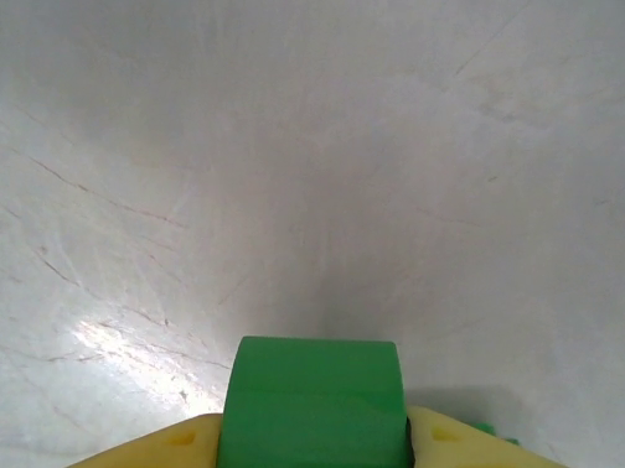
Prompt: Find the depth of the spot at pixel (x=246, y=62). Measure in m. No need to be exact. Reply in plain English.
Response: The spot at pixel (x=246, y=62) sits about 0.12 m away.

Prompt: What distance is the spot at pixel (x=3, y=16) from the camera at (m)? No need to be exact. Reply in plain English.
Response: Around 0.12 m.

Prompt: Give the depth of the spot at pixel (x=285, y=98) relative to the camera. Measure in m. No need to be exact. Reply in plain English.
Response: Approximately 0.12 m.

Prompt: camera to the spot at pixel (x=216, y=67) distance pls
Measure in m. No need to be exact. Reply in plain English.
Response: 0.12 m or so.

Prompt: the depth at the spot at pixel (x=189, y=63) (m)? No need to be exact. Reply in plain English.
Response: Looks like 0.12 m.

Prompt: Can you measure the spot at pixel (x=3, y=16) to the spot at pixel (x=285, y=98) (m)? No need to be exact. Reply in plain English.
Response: Close to 0.07 m.

